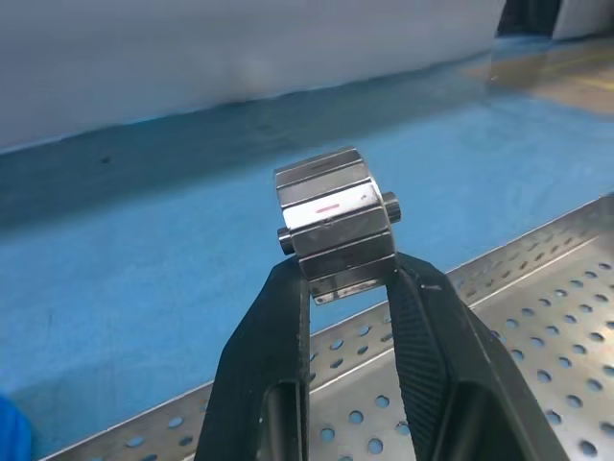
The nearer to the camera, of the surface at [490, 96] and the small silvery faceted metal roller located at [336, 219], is the small silvery faceted metal roller located at [336, 219].
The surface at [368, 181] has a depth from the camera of 0.091 meters.
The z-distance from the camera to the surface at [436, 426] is 0.064 meters.
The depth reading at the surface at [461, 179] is 0.334 meters.
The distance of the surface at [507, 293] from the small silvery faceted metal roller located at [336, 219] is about 0.185 meters.
